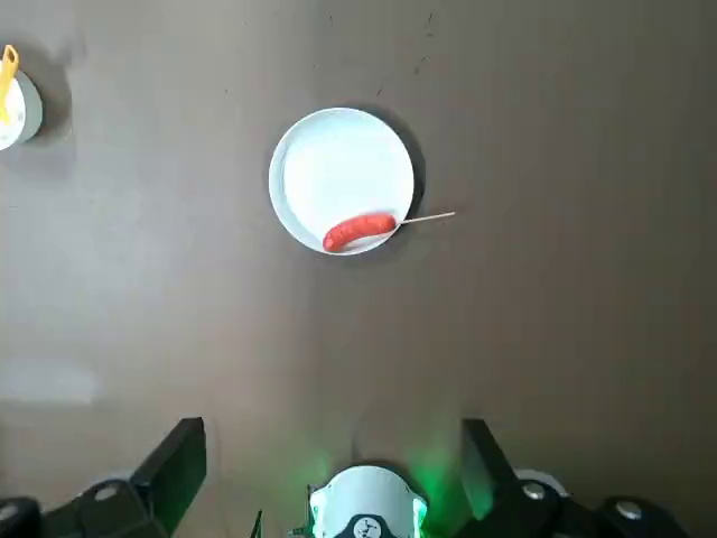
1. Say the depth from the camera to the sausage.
0.554m
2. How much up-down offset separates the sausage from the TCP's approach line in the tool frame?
up 0.058m
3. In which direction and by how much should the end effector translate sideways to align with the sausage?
right 0.006m
